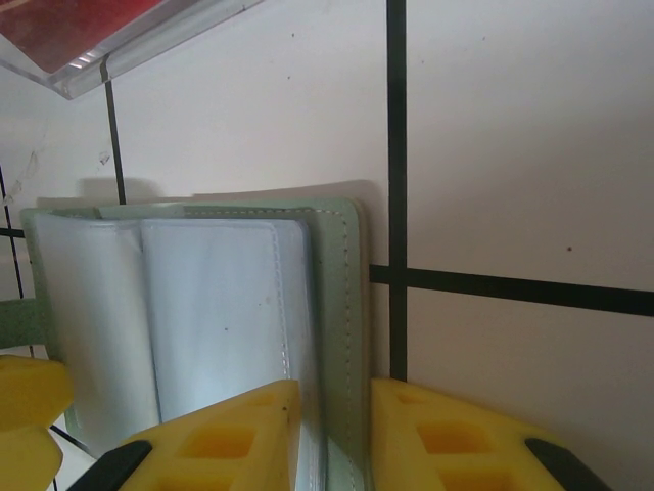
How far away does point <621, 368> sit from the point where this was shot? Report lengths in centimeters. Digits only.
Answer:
6.4
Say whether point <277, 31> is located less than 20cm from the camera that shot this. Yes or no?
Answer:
yes
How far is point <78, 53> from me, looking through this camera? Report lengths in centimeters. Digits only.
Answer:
11.9
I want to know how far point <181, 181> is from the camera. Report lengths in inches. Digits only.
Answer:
4.6
